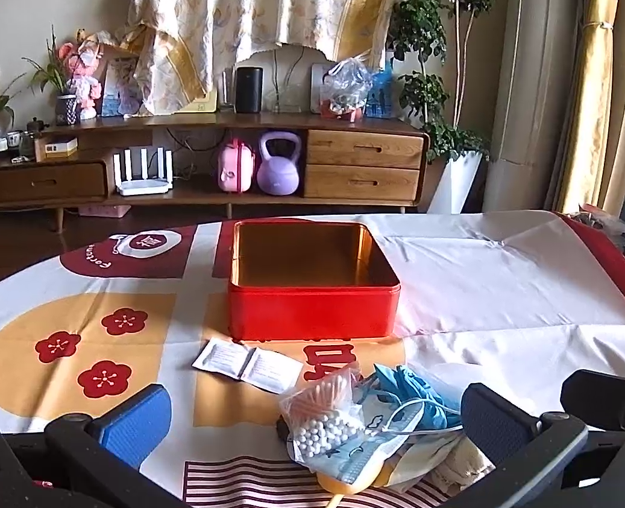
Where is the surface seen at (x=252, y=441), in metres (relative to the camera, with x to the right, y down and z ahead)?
(-0.048, 0.150, 0.338)

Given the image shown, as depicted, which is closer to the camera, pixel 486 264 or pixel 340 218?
pixel 486 264

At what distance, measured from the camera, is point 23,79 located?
174.3 centimetres

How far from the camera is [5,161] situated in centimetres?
164.0

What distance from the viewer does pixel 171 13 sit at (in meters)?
1.645

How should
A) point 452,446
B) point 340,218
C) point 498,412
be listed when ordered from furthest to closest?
point 340,218, point 452,446, point 498,412

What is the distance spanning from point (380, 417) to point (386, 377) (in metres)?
0.038

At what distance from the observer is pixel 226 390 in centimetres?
38.9

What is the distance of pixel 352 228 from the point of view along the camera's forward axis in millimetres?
618

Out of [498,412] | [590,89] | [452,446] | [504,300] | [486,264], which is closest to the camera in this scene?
[498,412]

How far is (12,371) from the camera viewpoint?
1.227ft

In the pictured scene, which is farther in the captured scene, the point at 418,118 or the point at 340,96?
the point at 418,118

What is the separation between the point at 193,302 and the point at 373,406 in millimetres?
275

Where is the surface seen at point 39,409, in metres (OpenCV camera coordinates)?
(-0.248, 0.137, 0.336)

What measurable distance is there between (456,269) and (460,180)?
1.435 metres

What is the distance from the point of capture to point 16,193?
1.665 metres

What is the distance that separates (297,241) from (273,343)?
19.1 centimetres

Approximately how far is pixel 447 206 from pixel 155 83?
1.419 meters

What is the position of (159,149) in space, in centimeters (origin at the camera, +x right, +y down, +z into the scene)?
(-67.3, -46.4, 187.9)

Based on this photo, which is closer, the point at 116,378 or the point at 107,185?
the point at 116,378

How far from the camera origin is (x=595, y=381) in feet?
0.413

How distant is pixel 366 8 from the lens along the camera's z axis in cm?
179.5

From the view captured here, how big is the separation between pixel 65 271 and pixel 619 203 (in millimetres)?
2089
